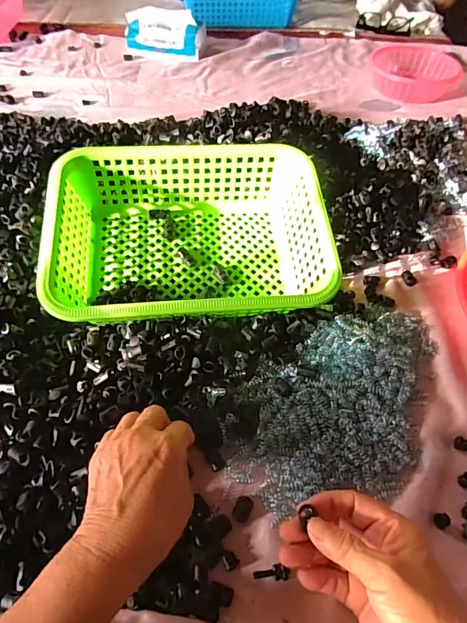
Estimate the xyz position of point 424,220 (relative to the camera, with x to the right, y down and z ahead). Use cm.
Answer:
(26.6, -12.7, 57.2)

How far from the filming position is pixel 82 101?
0.76 meters

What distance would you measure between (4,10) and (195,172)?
798mm

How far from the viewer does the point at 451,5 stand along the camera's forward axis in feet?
3.86

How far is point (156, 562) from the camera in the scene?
0.26 m

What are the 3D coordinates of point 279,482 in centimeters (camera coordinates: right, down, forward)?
(4.2, 15.7, 36.7)

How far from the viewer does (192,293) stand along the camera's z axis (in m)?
0.47

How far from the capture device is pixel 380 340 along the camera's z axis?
43.9 cm

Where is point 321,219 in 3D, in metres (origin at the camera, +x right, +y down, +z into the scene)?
(0.096, -0.100, 0.444)

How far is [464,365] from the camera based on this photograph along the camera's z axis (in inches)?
17.97

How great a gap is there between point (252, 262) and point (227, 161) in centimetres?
12.7

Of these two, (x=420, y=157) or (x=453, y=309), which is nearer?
(x=453, y=309)

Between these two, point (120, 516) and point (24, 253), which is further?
point (24, 253)

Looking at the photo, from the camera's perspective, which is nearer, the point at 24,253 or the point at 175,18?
the point at 24,253

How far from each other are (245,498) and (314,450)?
0.252 feet

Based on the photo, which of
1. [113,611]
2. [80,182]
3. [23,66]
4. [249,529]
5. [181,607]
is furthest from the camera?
[23,66]

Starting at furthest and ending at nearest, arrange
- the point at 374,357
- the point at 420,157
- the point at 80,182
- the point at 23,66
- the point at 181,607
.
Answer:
1. the point at 23,66
2. the point at 420,157
3. the point at 80,182
4. the point at 374,357
5. the point at 181,607

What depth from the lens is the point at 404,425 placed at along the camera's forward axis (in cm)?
39.7

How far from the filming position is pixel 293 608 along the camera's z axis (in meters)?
0.31

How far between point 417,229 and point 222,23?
0.79 metres

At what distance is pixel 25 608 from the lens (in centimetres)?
22.5

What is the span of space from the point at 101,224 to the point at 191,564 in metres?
0.39

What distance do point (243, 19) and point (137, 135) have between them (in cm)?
65.7
